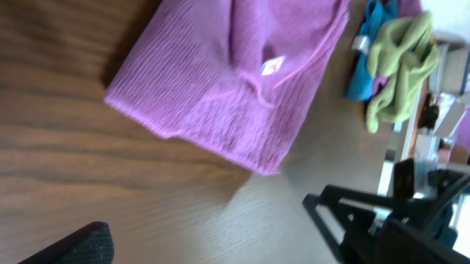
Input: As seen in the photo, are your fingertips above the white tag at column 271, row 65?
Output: no
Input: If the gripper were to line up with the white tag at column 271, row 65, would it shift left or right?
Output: right
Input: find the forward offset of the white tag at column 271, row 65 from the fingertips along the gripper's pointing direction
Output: about 17.3 cm
